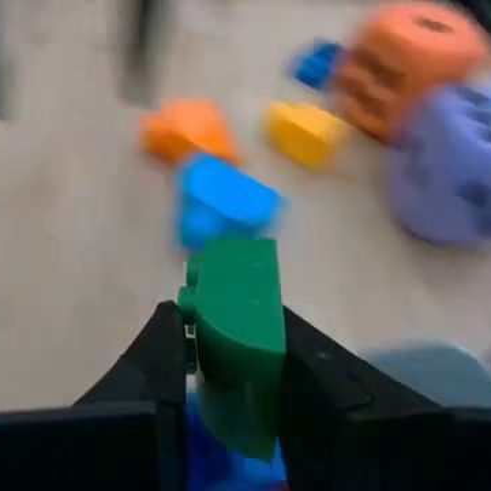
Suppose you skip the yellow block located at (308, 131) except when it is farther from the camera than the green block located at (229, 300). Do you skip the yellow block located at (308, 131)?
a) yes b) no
b)
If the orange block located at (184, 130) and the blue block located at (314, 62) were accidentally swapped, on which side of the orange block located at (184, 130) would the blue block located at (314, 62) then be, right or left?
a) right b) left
b)
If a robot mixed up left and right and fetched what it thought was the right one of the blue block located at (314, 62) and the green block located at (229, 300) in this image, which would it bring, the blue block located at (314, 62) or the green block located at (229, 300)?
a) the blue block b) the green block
b)
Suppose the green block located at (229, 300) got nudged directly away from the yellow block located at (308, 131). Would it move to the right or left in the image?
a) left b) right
a)
